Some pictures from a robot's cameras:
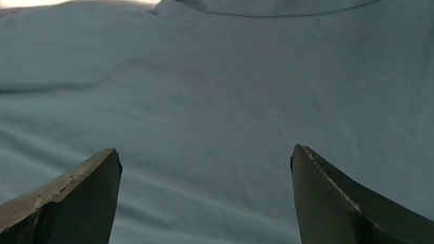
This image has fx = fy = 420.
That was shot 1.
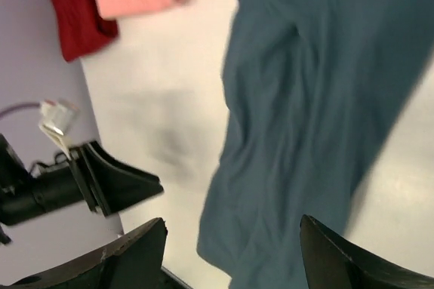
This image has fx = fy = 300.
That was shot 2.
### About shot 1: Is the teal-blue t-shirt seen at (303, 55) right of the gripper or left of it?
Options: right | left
right

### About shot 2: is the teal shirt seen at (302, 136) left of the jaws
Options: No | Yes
No

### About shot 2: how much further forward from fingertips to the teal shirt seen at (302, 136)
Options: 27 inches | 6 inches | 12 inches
6 inches

